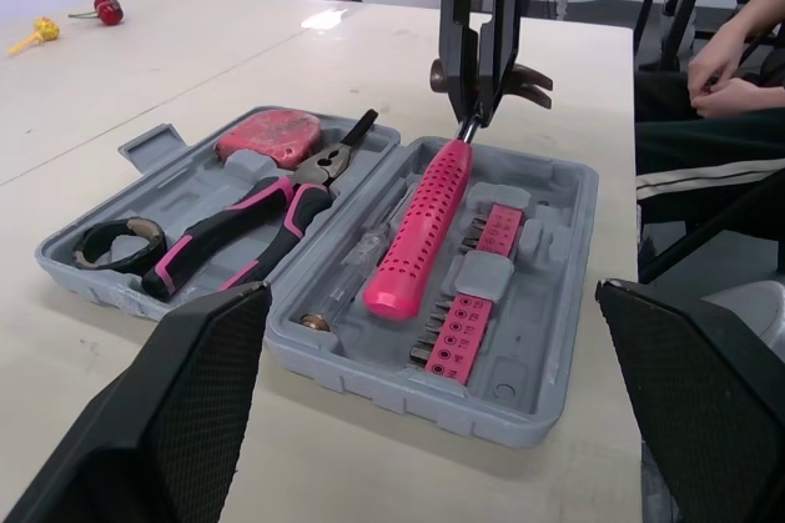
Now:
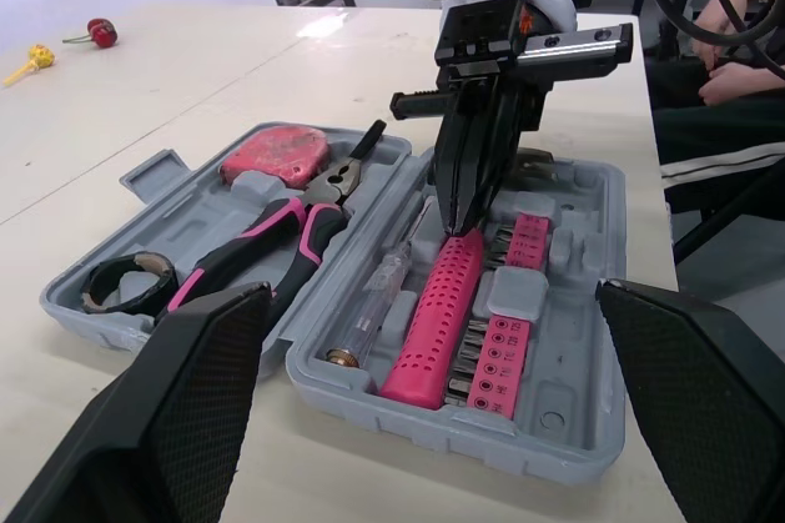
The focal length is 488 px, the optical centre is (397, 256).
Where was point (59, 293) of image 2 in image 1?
[53, 249]
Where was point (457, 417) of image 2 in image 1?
[414, 378]
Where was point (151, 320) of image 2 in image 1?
[139, 279]
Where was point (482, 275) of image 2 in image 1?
[453, 257]
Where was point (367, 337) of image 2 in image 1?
[340, 306]
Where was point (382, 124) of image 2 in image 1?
[374, 113]
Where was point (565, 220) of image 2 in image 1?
[539, 214]
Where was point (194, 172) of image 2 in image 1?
[190, 148]
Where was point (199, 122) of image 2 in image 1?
[198, 102]
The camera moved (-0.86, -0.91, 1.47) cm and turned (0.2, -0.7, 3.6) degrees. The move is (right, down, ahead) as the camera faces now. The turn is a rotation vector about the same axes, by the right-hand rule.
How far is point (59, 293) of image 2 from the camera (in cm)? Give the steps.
Match in image 1: (53, 249)
Lens distortion: small
With the camera's turn undone = (53, 249) rotated by (-0.2, 0.7, -3.6) degrees = (62, 272)
Disparity in y = 272 - 293 = -21 px
Pixels from centre = 272 - 256 = 16 px
Depth = (focal length × move down - pixels from centre × move ahead) / disparity = (488 × (-0.91) - 16 × 1.47) / (-21) = (-444.08 - 23.52) / (-21) = -467.6 / (-21) = 22.3 cm
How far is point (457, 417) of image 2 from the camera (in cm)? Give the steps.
Match in image 1: (414, 378)
Lens distortion: small
With the camera's turn undone = (414, 378) rotated by (-0.2, 0.7, -3.6) degrees = (428, 378)
Disparity in y = 378 - 417 = -39 px
Pixels from centre = 378 - 256 = 122 px
Depth = (focal length × move down - pixels from centre × move ahead) / disparity = (488 × (-0.91) - 122 × 1.47) / (-39) = (-444.08 - 179.34) / (-39) = -623.42 / (-39) = 16.0 cm
